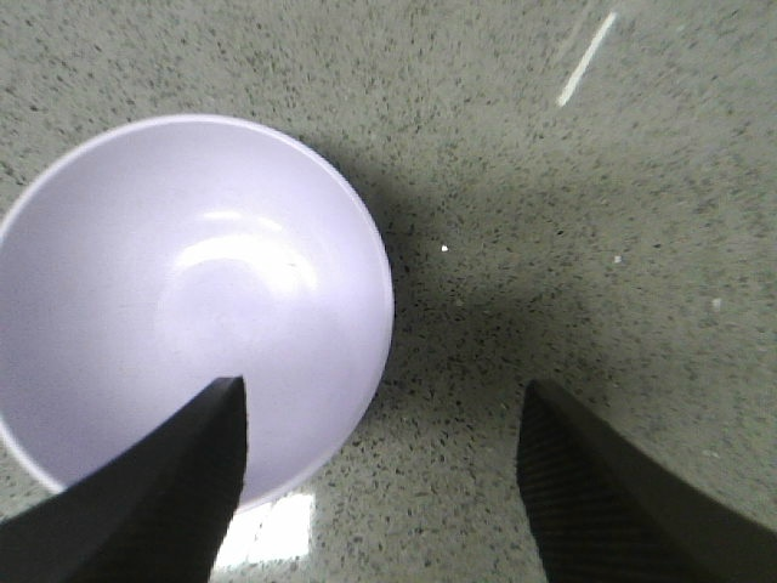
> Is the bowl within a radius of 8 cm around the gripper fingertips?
No.
